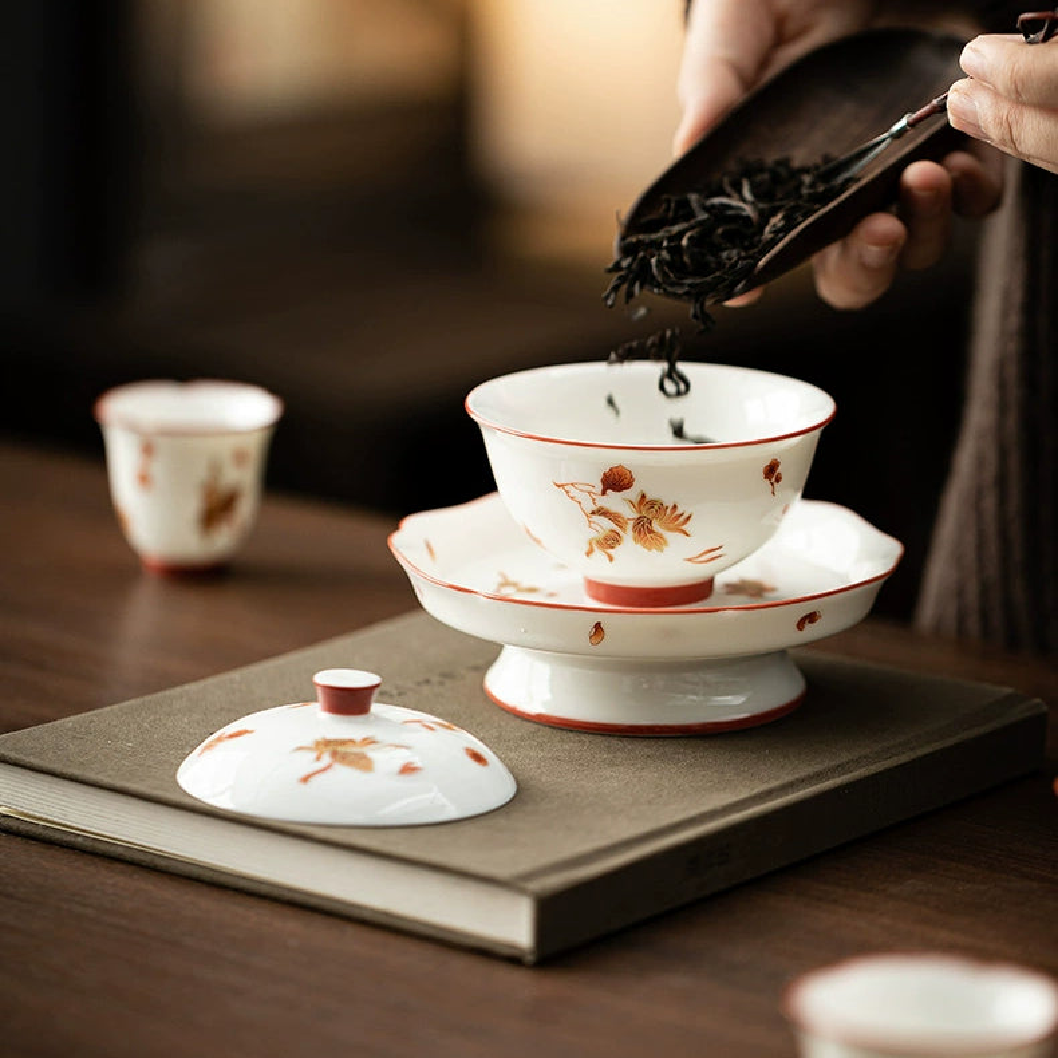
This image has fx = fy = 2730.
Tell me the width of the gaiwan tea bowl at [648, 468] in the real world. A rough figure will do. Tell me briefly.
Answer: The gaiwan tea bowl at [648, 468] is roughly 8 centimetres across.
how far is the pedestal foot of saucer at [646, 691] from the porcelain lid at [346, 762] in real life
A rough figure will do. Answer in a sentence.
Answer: The distance separating the porcelain lid at [346, 762] and the pedestal foot of saucer at [646, 691] is roughly 10 centimetres.
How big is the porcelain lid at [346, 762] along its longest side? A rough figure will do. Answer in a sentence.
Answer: Lengthwise, the porcelain lid at [346, 762] comes in at around 8 centimetres.
